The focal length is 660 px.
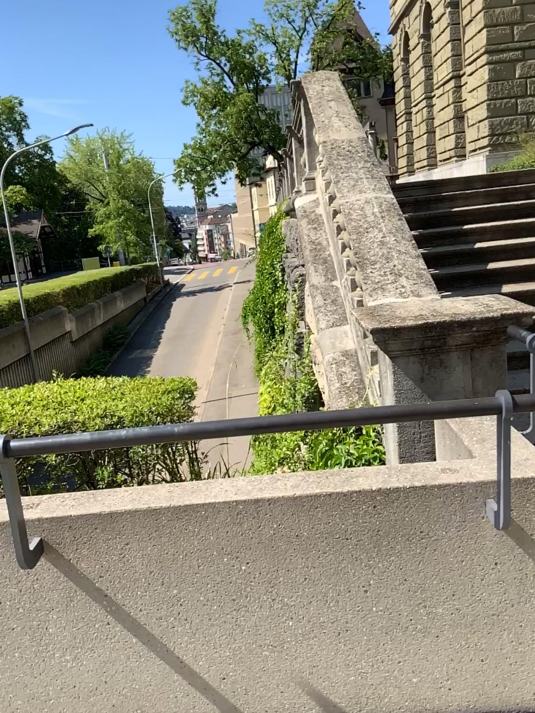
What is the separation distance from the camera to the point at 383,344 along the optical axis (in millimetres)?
2722

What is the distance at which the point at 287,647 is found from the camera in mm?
2060

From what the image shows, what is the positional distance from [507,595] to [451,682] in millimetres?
330

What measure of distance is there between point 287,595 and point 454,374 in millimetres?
1221

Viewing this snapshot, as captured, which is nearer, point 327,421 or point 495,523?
point 327,421

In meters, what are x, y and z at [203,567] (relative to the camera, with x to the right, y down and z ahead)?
(-0.19, 0.63, 2.00)

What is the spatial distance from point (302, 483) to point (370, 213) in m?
2.20

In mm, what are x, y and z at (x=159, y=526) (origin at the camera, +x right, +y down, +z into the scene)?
(-320, 506, 1982)

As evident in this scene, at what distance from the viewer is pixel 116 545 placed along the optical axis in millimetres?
1995

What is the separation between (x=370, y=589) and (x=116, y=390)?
152cm

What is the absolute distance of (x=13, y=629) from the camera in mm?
2058

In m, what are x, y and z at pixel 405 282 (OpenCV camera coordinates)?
(0.67, -0.37, 3.23)

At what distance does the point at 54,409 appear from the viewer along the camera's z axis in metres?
3.08

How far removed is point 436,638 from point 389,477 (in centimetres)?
52

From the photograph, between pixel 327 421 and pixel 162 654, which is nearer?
pixel 327 421

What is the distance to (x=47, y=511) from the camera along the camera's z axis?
78.4 inches

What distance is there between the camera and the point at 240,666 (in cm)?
208

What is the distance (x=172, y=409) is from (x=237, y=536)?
44.8 inches

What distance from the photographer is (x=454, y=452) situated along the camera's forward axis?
2.27m

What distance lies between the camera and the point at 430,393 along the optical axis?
281 cm
